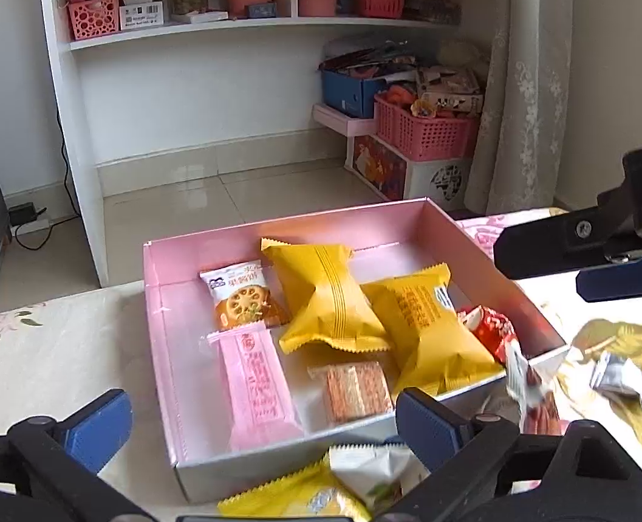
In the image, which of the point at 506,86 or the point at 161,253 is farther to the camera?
the point at 506,86

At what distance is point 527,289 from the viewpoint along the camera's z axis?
38.4 centimetres

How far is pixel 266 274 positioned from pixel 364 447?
19.4cm

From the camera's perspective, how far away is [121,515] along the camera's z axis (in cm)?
5.8

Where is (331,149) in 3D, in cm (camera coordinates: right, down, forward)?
(3.6, -33.7, 134.4)

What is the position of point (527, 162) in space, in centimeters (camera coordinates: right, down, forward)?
(44.0, -21.0, 87.3)

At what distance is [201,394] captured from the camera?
27.2cm

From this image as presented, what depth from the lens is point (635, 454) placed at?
244 millimetres

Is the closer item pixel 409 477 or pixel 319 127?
pixel 409 477

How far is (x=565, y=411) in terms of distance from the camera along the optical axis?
27.7cm

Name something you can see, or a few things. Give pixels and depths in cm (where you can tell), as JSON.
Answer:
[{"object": "flowered cloth", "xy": [25, 362], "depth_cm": 27.4}, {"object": "pink box", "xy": [170, 362]}, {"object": "white shelf", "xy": [243, 24], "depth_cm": 86.2}]

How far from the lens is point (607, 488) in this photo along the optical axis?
0.06 meters

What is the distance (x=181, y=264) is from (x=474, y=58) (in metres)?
0.95

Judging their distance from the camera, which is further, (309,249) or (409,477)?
(309,249)

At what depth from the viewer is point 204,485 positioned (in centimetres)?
20.1

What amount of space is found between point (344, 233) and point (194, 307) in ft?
0.47

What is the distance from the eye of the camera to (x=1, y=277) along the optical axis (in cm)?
79.3

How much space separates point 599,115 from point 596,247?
97.6cm
